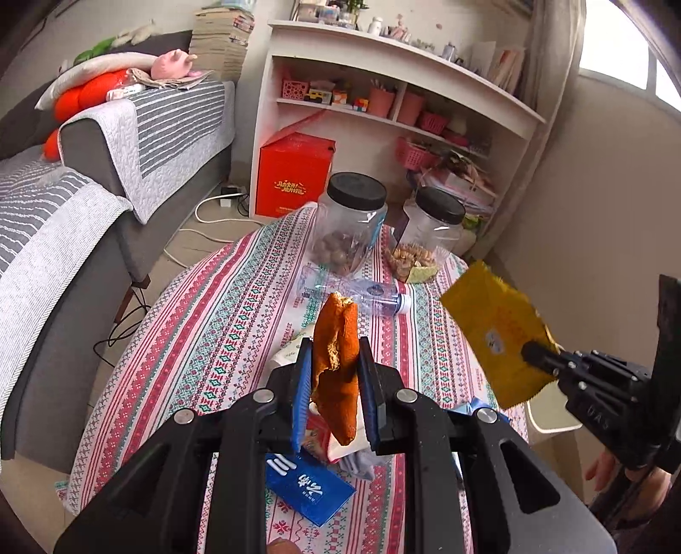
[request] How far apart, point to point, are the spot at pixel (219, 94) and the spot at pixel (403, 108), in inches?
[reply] 29.3
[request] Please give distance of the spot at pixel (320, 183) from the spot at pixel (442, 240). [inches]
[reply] 25.3
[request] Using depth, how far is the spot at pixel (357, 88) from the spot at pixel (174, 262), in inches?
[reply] 40.1
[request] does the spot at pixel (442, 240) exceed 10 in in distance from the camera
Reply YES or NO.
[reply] YES.
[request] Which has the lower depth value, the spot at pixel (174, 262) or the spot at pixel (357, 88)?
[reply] spot at pixel (174, 262)
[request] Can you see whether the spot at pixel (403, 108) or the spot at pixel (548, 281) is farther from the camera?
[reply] spot at pixel (403, 108)
